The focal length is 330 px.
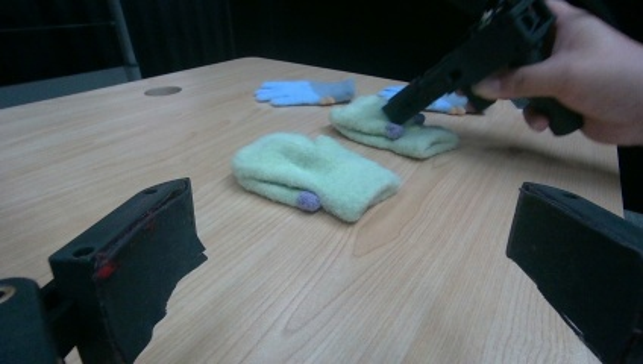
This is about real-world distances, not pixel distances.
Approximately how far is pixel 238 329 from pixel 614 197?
0.278m

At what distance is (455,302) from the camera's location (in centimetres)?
16.2

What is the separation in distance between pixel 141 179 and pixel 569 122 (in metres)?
0.337

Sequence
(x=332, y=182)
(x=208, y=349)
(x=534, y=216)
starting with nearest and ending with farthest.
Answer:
(x=534, y=216)
(x=208, y=349)
(x=332, y=182)

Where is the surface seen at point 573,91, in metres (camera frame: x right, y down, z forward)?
(0.172, -0.062, 0.223)

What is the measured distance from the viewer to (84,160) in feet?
0.936

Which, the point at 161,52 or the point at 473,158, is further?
the point at 161,52

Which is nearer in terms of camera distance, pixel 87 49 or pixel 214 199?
pixel 214 199

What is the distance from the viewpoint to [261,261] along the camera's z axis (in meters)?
0.184

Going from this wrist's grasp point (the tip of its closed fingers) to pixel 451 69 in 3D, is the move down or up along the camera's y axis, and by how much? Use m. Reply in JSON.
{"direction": "up", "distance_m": 0.092}

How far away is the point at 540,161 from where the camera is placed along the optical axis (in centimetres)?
29.2

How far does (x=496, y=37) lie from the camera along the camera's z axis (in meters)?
0.225

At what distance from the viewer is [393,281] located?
6.82 inches

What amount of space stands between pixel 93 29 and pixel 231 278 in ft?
5.600

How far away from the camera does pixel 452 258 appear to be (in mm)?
188

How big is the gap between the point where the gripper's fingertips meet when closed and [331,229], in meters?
0.098

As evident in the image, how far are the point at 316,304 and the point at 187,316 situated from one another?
0.061 metres

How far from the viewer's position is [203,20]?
1498mm

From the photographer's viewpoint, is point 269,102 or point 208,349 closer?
point 208,349

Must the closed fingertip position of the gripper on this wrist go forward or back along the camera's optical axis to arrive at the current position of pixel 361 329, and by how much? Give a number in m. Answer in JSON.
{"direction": "forward", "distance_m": 0.035}

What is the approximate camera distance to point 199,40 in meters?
1.552

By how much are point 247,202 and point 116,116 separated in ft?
0.829

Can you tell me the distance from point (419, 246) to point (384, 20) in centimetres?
57.9

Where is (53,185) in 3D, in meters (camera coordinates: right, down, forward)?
(-0.205, 0.003, 0.250)

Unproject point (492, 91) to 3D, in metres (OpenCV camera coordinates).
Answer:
(0.130, -0.069, 0.250)

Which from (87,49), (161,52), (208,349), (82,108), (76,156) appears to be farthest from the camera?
(161,52)

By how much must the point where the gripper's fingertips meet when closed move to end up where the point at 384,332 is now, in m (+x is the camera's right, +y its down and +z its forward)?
(0.019, 0.060, 0.034)
